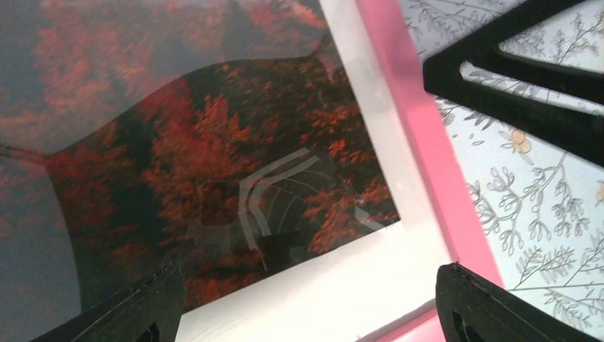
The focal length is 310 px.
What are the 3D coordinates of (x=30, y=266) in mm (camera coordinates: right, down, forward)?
(-112, 40, 125)

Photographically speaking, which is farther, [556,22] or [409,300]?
[556,22]

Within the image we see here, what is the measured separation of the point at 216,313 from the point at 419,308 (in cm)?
10.2

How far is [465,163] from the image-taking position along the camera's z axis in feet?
0.617

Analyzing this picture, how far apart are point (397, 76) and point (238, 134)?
0.091 m

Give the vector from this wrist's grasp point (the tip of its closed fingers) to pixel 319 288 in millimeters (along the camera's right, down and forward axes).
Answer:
(6, 23, 53)

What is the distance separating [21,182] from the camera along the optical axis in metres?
0.125

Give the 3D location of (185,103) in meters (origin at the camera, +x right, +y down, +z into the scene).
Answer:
(-0.054, -0.031, 0.141)

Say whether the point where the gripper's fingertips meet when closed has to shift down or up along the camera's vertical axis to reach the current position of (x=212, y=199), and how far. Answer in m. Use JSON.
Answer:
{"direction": "up", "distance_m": 0.021}

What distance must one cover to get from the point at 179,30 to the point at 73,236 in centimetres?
10.2

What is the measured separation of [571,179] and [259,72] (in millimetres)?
217

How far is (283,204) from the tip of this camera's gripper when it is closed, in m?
0.057

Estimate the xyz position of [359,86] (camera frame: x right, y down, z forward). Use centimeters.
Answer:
(3.0, -4.5, 16.4)

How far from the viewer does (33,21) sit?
0.130 meters

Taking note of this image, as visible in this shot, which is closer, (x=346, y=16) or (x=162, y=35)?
(x=162, y=35)

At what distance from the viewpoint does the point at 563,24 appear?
0.223m

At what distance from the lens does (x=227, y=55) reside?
5.88 inches

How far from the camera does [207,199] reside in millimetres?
139

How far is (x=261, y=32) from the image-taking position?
0.508 feet

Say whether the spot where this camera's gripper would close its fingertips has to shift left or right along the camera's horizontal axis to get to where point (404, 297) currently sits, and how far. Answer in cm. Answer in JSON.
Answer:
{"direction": "right", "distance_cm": 5.0}

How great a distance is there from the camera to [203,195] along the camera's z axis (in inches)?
5.46

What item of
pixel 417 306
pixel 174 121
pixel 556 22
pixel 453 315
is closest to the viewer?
pixel 453 315

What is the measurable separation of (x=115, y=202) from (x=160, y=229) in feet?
0.071

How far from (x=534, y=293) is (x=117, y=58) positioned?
0.865 ft

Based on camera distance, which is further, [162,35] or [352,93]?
[352,93]

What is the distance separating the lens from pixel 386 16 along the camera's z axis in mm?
169

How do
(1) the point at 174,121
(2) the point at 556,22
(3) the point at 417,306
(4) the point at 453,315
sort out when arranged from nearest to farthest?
(4) the point at 453,315 → (1) the point at 174,121 → (3) the point at 417,306 → (2) the point at 556,22
